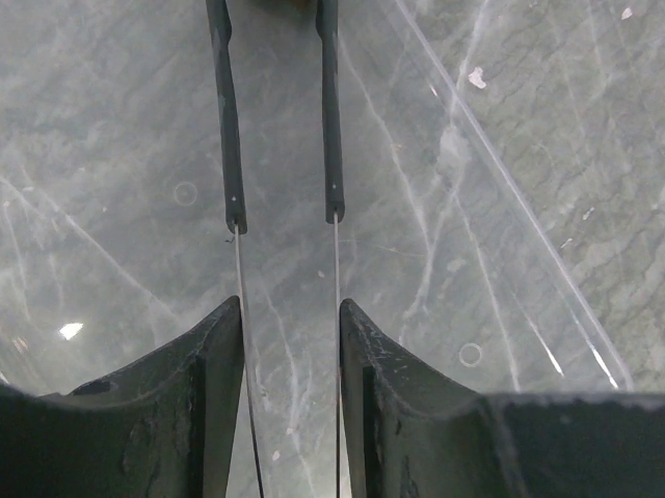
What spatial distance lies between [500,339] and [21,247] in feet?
0.738

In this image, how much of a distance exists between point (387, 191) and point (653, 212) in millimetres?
126

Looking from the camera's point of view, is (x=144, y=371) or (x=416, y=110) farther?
(x=416, y=110)

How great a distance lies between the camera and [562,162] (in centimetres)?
21.3

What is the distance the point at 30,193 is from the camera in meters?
0.196

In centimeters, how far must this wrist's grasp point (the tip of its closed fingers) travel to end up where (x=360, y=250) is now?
6.6

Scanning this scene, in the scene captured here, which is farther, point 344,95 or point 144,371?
point 344,95

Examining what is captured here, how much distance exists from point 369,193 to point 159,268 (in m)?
0.102

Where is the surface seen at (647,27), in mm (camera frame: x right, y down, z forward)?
(147, -103, 215)

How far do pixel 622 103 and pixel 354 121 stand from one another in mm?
126

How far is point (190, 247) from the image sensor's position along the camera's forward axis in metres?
0.202

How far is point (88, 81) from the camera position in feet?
0.647

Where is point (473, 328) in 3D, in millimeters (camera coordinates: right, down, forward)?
(65, 37, 211)

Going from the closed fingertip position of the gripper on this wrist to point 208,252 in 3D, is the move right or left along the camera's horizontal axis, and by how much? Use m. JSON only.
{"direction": "left", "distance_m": 0.043}

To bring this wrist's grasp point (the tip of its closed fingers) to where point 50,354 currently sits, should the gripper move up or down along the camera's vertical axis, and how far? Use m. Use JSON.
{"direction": "down", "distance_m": 0.030}

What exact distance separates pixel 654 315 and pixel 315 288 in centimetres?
16.1

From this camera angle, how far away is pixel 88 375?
20.0 centimetres

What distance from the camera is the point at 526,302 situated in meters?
0.213

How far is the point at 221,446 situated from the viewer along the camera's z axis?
0.109 metres

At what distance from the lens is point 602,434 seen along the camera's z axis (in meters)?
0.033

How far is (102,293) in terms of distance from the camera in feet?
0.654

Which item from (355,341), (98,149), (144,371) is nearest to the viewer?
(144,371)

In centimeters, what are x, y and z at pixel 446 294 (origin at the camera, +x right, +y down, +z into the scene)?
(5.2, 2.1, 21.0)

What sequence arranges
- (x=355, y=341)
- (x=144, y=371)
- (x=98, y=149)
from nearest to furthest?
(x=144, y=371)
(x=355, y=341)
(x=98, y=149)

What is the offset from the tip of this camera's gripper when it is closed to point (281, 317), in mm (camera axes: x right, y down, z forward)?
(-10, 13, 57)

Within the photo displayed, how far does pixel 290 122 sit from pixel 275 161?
1.9 centimetres

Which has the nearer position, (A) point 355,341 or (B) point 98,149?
(A) point 355,341
